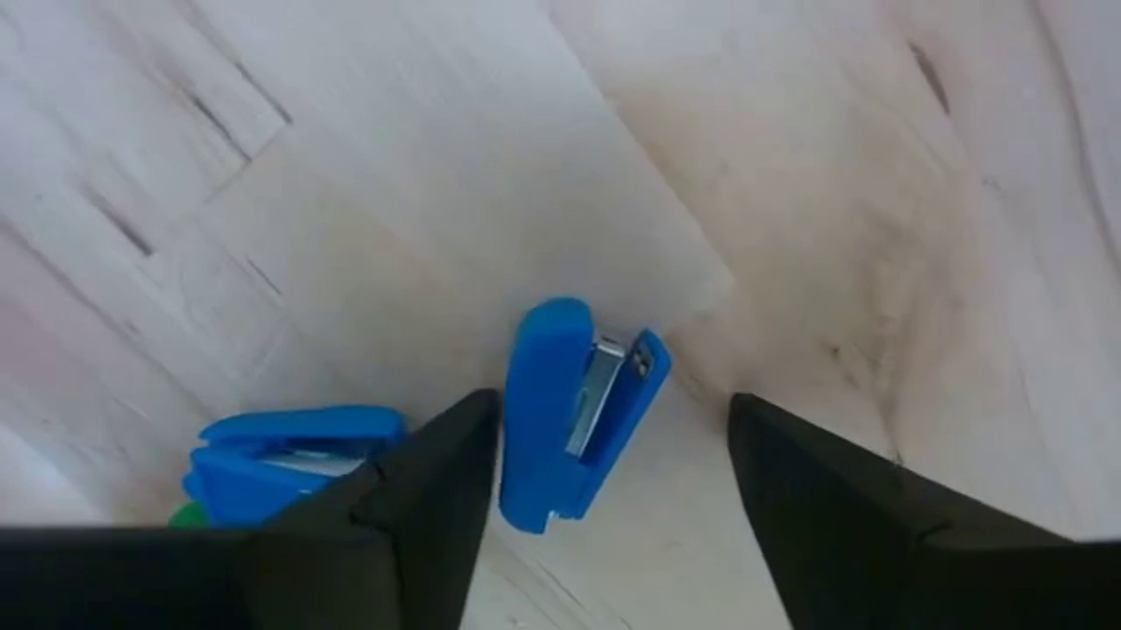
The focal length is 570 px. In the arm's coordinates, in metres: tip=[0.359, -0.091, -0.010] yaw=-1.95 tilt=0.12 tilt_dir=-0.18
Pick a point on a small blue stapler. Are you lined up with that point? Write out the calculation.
Small blue stapler: at (582, 382)
Where the gripper would land: (616, 413)
Gap right in the image ≈ -0.007 m
Gap up in the image ≈ 0.010 m
Image right, in the arm's axes = (cos(yaw), sin(yaw)) = (cos(-1.95), sin(-1.95)) = (-0.370, -0.929)
Image up, in the arm's axes = (-sin(yaw), cos(yaw)) = (0.929, -0.370)
Move = gap right × image right + gap up × image up = -0.007 × (-0.370, -0.929) + 0.010 × (0.929, -0.370) = (0.012, 0.003) m
New position = tip + move = (0.359, -0.091) + (0.012, 0.003) = (0.371, -0.088) m
Distance to move = √(0.012² + 0.003²) = 0.012 m
Lined up (within 0.02 m)? 0.012 < 0.02, so yes
